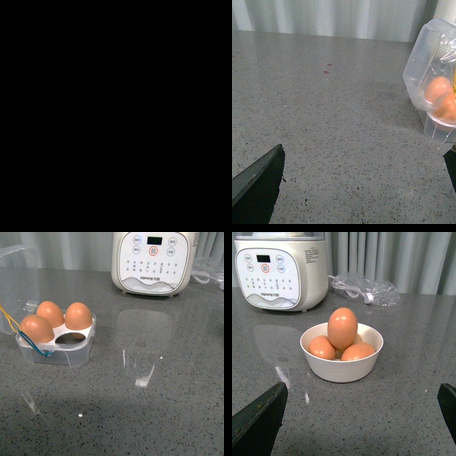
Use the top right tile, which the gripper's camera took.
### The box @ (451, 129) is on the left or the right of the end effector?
right

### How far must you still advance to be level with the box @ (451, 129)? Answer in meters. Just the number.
0.119

